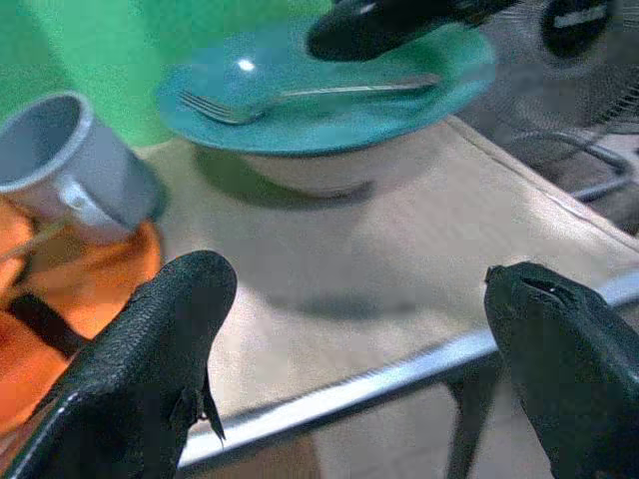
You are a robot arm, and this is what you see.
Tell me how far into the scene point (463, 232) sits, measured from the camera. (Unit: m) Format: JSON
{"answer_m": 0.259}
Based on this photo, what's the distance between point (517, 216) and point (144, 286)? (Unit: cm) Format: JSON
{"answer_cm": 24.6}
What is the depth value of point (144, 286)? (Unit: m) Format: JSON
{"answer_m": 0.079}
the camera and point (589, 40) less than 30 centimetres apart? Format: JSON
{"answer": false}
